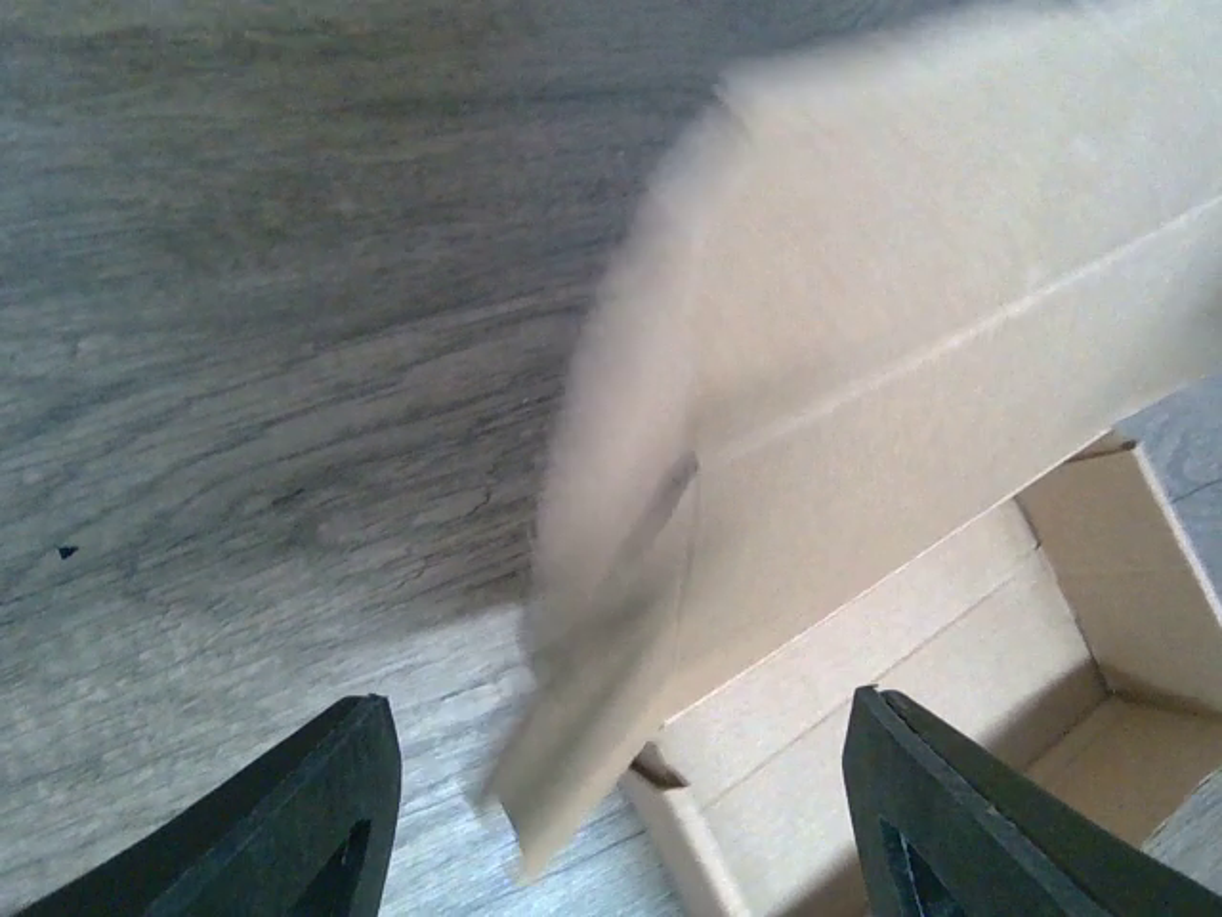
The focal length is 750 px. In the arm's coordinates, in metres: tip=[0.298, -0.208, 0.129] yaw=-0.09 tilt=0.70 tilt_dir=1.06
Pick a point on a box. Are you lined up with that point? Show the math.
Box: pixel (1054, 629)
Going straight down, the gripper lands at: (484, 671)
Gap right in the picture ≈ 0.209 m
Gap up in the picture ≈ 0.008 m
Picture right, in the arm's axes = (cos(yaw), sin(yaw)) = (cos(-0.09), sin(-0.09)) = (0.996, -0.090)
Picture up, in the arm's axes = (-sin(yaw), cos(yaw)) = (0.090, 0.996)
Move = gap right * picture right + gap up * picture up = 0.209 * (0.996, -0.090) + 0.008 * (0.090, 0.996) = (0.209, -0.011) m
Goal = tip + move = (0.298, -0.208) + (0.209, -0.011) = (0.507, -0.219) m
Length of the move = sqrt(0.209^2 + (-0.011)^2) = 0.209 m
Lined up (within 0.02 m)? 0.209 >= 0.02, so no
